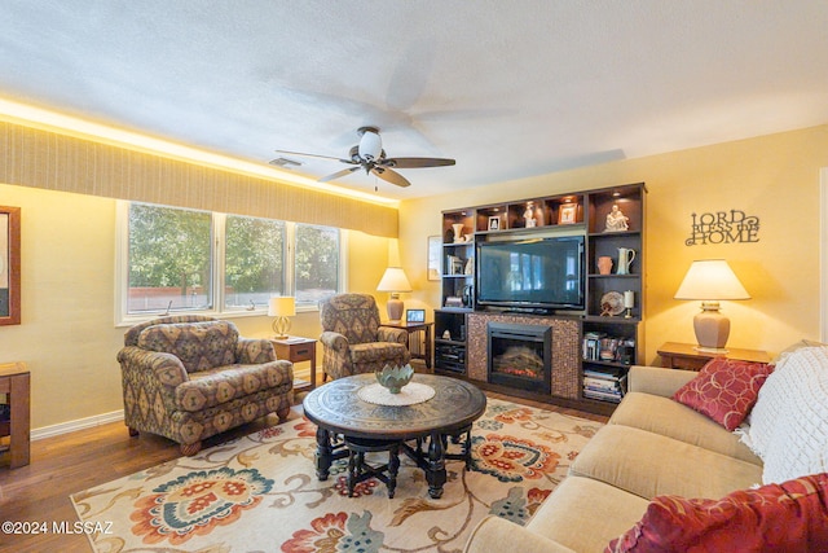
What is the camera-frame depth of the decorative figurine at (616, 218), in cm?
367.3
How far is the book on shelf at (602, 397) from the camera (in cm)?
354.5
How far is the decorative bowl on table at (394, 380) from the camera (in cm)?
249.6
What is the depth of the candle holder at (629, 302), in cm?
355.9
